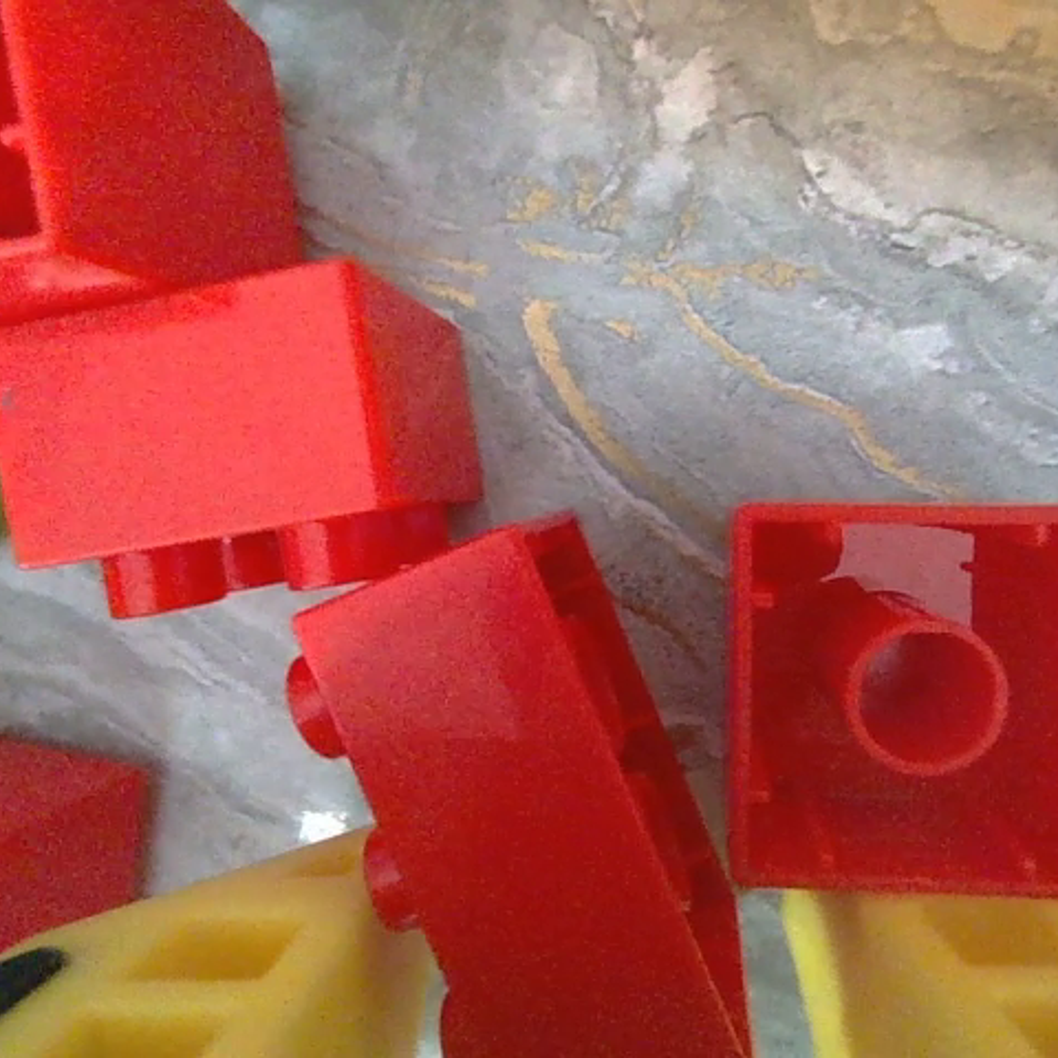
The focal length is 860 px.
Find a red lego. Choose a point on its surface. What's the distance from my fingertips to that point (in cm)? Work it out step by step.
Where the fingertips would meet: pixel (614, 855), depth ≈ 9.3 cm
Red lego: pixel (933, 677), depth ≈ 7.5 cm
Forward = object depth - fingertip depth = 7.5 - 9.3 = -1.8 cm
Right of the fingertips ≈ 2.8 cm
Down from the fingertips ≈ -2.3 cm
Total distance = √(forward² + right² + down²) = √((-1.8)² + 2.8² + (-2.3)²) = 4.0 cm
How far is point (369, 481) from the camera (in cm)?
6.5
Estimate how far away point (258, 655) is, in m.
0.099
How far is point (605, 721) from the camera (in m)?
0.064
